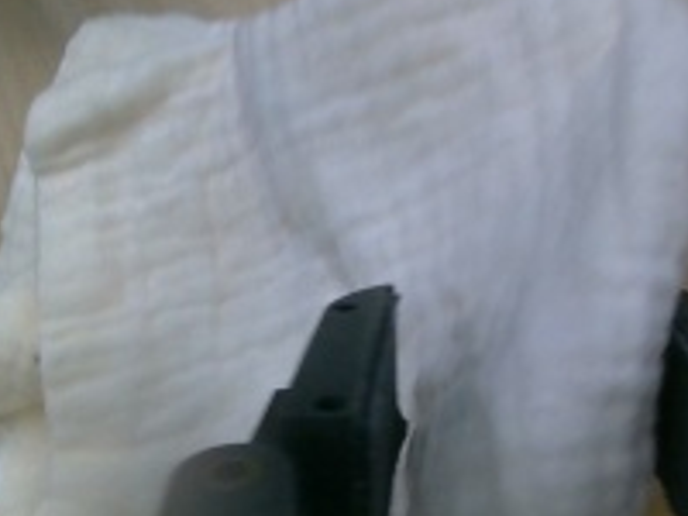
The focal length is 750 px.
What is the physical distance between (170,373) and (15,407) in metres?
0.054

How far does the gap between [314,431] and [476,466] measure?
0.081ft

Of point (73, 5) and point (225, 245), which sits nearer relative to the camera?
point (225, 245)

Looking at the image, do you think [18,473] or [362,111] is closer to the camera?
[362,111]

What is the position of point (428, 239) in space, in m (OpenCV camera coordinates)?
(0.014, -0.003, 0.121)

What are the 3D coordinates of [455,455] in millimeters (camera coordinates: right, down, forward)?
(14, 24, 90)

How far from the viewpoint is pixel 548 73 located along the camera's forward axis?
0.116m

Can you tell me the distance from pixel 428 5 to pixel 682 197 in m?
0.066

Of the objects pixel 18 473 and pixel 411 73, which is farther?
pixel 18 473

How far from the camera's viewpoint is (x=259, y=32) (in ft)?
0.526

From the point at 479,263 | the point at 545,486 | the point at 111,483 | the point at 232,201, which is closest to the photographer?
the point at 545,486

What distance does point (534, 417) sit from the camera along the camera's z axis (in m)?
0.084

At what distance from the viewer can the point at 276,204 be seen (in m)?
0.149

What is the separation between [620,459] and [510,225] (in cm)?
3.9

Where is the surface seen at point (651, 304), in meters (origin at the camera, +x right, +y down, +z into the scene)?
(0.036, 0.005, 0.084)

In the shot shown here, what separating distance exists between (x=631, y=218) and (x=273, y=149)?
3.23 inches

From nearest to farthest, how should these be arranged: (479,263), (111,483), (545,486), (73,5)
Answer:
(545,486), (479,263), (111,483), (73,5)

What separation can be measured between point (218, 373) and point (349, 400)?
0.209 ft

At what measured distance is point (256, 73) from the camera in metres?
0.158

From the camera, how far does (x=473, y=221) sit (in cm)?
11.5

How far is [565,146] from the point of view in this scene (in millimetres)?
106

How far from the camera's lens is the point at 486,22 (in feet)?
0.421

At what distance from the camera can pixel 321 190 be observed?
14.2 centimetres
